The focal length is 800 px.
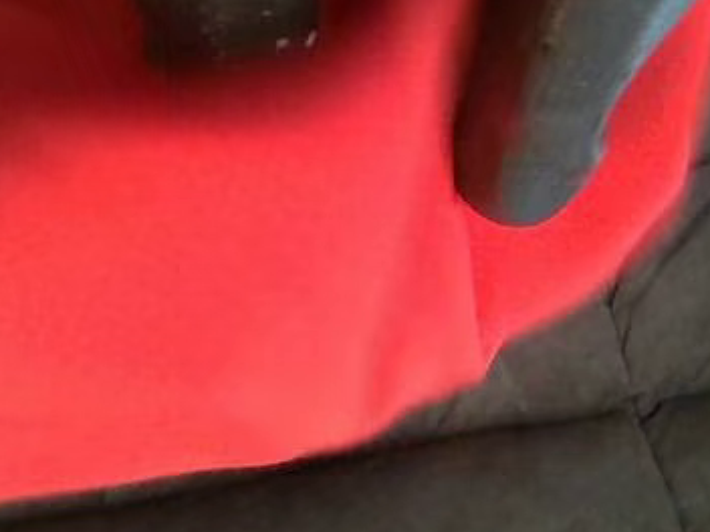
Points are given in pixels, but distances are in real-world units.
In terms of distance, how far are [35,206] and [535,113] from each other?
43 mm

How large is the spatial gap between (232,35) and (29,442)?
0.064m

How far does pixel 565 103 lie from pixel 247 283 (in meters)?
0.033

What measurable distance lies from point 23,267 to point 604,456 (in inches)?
24.66

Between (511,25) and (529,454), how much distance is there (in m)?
0.598

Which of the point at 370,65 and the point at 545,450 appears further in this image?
the point at 545,450

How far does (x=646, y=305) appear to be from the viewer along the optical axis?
0.678 meters

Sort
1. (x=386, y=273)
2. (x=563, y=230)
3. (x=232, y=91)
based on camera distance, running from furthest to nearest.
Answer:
(x=563, y=230), (x=386, y=273), (x=232, y=91)

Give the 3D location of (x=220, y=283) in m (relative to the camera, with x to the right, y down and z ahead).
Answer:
(-0.013, 0.002, 0.075)

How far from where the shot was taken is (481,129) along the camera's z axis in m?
0.077

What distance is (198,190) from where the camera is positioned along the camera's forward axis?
2.63 inches

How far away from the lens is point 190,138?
2.52 inches

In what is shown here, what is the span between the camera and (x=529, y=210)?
93 mm

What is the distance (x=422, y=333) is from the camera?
9.3cm

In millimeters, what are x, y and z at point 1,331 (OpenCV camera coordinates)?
(-32, 6, 72)

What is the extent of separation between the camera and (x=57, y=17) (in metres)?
0.066

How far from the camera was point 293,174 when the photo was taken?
68 millimetres

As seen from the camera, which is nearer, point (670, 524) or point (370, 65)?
point (370, 65)

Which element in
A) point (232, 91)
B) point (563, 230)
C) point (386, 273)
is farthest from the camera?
point (563, 230)

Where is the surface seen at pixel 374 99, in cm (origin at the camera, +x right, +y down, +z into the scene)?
(0.2, -1.4, 6.7)

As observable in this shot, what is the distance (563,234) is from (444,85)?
49 millimetres

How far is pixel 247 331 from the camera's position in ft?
0.266

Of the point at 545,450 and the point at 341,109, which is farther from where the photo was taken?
the point at 545,450
